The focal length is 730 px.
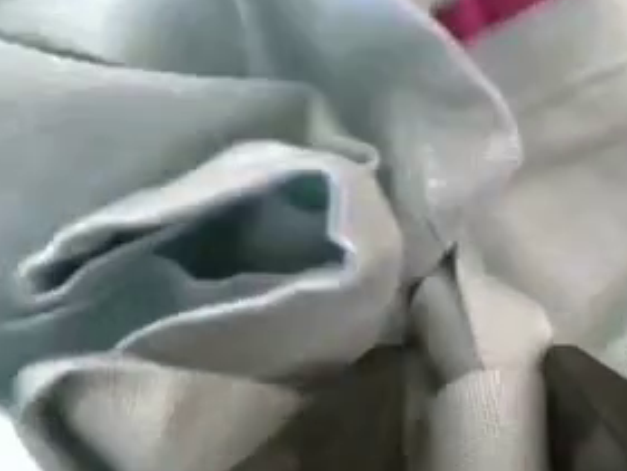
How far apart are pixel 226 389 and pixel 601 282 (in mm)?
62

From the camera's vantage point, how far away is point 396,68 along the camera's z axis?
10.7 cm

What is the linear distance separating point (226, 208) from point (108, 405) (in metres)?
0.031

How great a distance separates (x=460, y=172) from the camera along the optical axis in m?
0.107

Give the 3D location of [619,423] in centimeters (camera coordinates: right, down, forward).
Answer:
(3.3, 2.0, 7.5)

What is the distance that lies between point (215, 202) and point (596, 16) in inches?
2.85

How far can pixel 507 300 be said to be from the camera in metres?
0.106

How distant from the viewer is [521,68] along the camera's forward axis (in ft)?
0.395

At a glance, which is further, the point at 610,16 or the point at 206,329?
the point at 610,16

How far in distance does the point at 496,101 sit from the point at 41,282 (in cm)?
7.1

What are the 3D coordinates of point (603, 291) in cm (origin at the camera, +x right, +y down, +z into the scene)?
(4.8, 0.9, 11.4)

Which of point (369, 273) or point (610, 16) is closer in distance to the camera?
point (369, 273)

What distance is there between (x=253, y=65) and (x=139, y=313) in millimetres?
42

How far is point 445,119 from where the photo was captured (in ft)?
0.353

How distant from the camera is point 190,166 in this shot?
0.112m

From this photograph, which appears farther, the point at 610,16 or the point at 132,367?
the point at 610,16

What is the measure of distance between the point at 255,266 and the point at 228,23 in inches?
1.50

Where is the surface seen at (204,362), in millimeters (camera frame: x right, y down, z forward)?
(-15, 18, 102)

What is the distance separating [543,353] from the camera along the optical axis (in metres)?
0.102

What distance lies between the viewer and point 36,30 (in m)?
0.115

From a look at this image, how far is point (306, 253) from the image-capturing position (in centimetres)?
11.0
